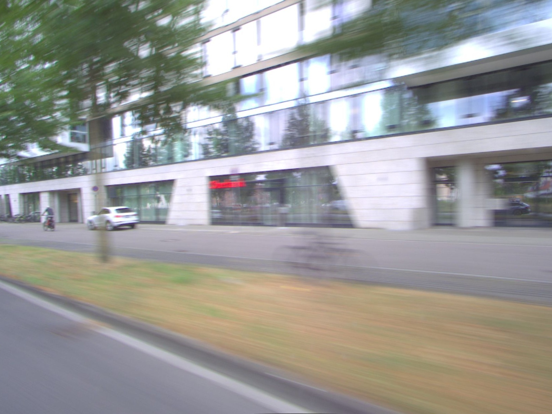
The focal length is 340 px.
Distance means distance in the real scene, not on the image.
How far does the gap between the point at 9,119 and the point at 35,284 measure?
964 cm

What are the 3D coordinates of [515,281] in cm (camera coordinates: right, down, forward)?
(457, 136, 617)

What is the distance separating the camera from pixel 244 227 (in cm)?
2241

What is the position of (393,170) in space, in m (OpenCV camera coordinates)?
(6.05, -1.82, 17.18)

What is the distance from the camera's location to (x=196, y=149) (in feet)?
86.4

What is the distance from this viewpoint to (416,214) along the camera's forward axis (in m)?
16.1

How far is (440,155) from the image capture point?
624 inches

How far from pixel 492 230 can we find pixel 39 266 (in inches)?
667

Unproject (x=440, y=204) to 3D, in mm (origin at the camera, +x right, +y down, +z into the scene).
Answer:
(9010, -144, 18075)

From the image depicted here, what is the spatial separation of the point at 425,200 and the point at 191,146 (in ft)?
58.6

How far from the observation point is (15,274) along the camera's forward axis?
25.9 ft

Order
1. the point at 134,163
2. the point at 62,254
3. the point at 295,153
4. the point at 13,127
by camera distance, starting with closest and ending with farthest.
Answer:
the point at 62,254 → the point at 13,127 → the point at 295,153 → the point at 134,163

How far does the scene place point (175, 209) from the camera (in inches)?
1083

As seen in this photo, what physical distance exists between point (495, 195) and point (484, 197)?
13.0 ft

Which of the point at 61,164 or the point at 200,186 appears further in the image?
the point at 61,164

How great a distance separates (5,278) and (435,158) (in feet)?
55.0

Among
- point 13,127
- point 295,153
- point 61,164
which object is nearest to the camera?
point 13,127

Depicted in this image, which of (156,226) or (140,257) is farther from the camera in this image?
(156,226)

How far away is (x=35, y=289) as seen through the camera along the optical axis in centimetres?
663

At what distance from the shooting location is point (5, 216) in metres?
48.4

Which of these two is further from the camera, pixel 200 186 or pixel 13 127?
pixel 200 186

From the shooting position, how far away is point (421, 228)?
642 inches

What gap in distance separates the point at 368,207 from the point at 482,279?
11.6 metres
